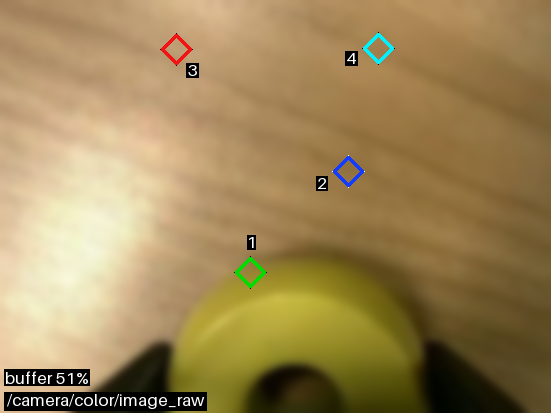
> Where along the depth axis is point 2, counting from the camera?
9.2 centimetres
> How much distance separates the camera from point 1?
8.5 centimetres
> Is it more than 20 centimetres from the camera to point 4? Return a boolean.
false
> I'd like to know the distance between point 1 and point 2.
2.8 centimetres
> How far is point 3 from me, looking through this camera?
9.2 centimetres
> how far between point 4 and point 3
4.1 centimetres
